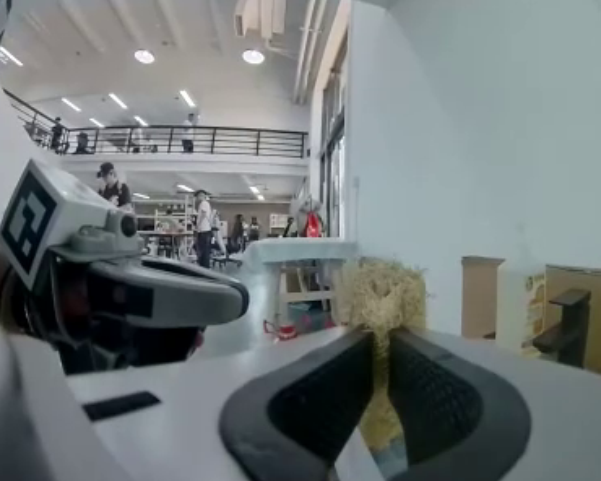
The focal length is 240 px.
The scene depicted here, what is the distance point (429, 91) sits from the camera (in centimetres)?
86.5

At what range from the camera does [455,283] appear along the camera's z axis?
769mm

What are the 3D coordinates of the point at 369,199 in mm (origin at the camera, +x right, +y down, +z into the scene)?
(496, -303, 1727)

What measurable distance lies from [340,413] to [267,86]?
705.0 centimetres

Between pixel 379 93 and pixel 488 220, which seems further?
pixel 379 93

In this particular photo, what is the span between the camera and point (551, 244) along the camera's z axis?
37.7cm

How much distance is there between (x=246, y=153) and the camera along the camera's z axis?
6260mm

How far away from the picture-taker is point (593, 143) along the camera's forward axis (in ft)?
0.776

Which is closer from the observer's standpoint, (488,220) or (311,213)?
(488,220)

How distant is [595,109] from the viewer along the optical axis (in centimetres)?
21.3

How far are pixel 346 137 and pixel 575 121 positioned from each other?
233.2 centimetres

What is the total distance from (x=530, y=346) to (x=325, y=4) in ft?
16.471

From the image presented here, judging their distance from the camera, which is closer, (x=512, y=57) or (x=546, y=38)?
(x=546, y=38)

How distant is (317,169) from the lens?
218.41 inches

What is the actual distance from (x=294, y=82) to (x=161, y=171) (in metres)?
4.038

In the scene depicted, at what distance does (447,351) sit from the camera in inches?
2.77

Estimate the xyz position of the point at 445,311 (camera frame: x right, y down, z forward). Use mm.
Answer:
(547, 298, 833)

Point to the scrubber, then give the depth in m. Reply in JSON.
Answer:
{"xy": [380, 298], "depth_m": 0.113}
